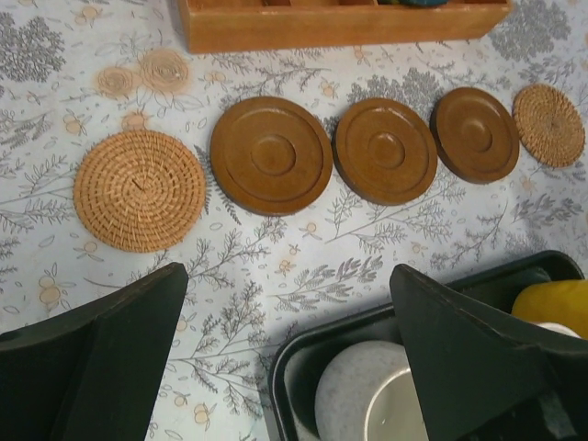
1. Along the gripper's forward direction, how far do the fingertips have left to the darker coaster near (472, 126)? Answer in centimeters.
Roughly 24.9 centimeters.
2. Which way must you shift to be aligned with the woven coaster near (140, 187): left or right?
From what I can see, left.
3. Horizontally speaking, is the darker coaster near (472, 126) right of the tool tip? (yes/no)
yes
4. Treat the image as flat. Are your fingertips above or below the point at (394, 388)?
In the image, the fingertips are above the point at (394, 388).
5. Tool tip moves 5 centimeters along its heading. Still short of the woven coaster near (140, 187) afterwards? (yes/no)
yes
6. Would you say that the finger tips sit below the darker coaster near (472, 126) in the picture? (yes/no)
Yes.
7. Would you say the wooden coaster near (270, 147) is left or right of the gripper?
That's left.
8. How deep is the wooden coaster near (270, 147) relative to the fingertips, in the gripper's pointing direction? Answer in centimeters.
Estimated 17.5 centimeters.
